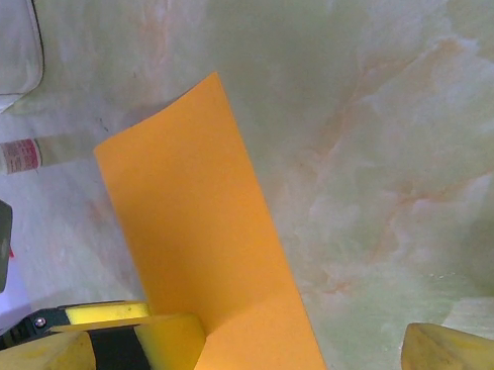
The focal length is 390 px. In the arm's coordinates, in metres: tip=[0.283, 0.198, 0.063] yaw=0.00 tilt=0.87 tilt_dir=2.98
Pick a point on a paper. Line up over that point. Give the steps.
Paper: at (207, 243)
Spot straight below the gripper: (369, 273)
Error right in the picture ≈ -0.084 m
Error up in the picture ≈ -0.017 m (measured parallel to the ground, though from here the point appears above the landing spot)
Picture right, in the arm's axes = (cos(yaw), sin(yaw)) = (cos(0.00), sin(0.00)) = (1.000, 0.000)
Picture up, in the arm's axes = (-sin(yaw), cos(yaw)) = (0.000, 1.000)
Move = error right × picture right + error up × picture up = -0.084 × (1.000, 0.000) + (-0.017) × (0.000, 1.000) = (-0.084, -0.017) m
Target = tip + move = (0.283, 0.198) + (-0.084, -0.017) = (0.199, 0.181) m
Length of the move = √((-0.084)² + (-0.017)²) = 0.086 m
Lined up before the move (within 0.02 m)? 0.086 ≥ 0.02, so no
